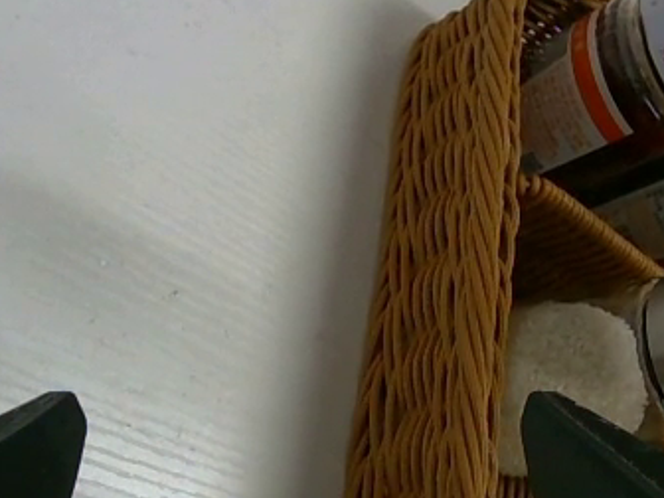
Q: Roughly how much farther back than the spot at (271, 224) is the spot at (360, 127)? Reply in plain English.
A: Roughly 4.5 cm.
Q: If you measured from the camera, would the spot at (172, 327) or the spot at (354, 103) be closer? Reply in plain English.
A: The spot at (172, 327) sits closer.
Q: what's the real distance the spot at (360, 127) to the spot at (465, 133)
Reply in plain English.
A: approx 5.0 cm
